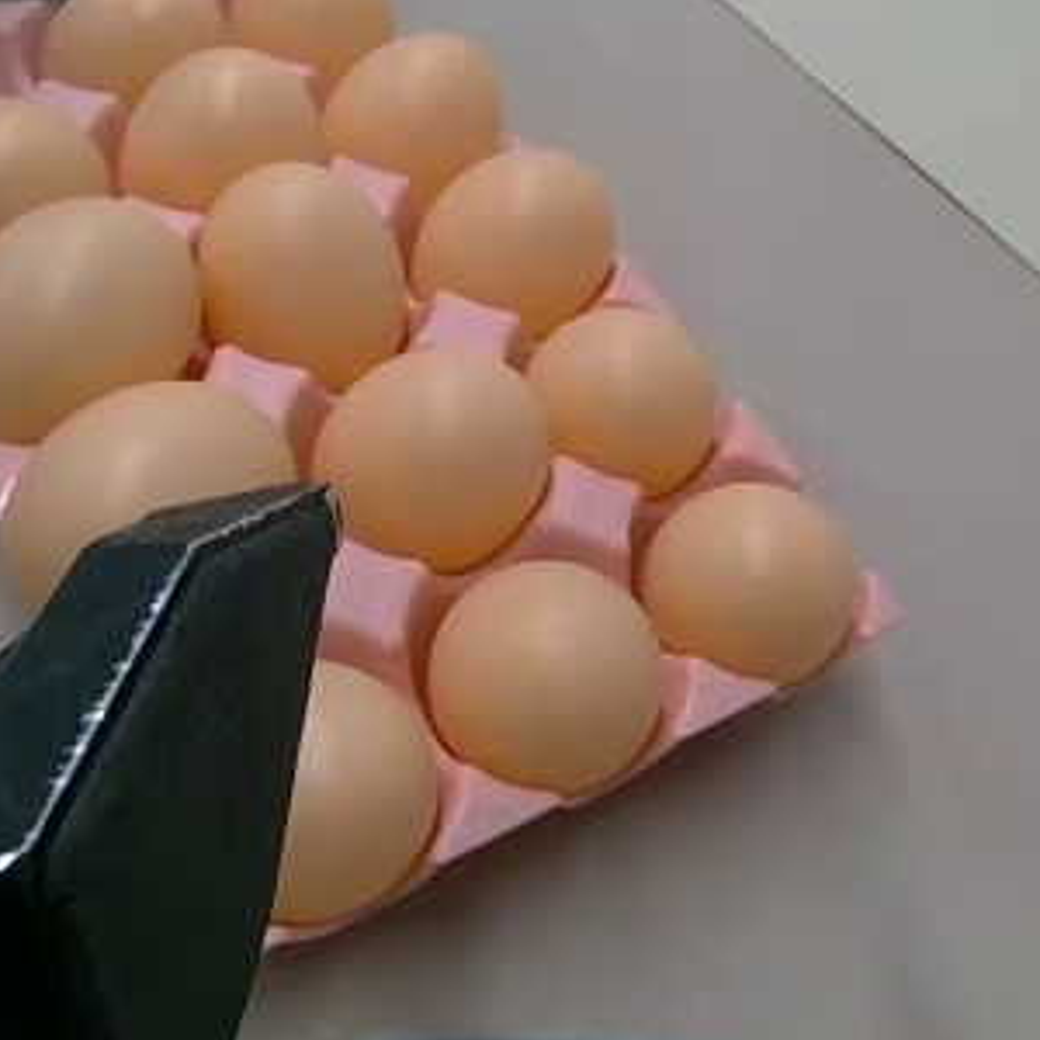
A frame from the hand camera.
How much is the width of the egg near x=542, y=674, in meters? Tell me briefly. Answer: Maybe 0.037 m.
Give me the depth of the egg near x=542, y=674. Give it in meters. Tell me briefly. Answer: Looks like 0.215 m.
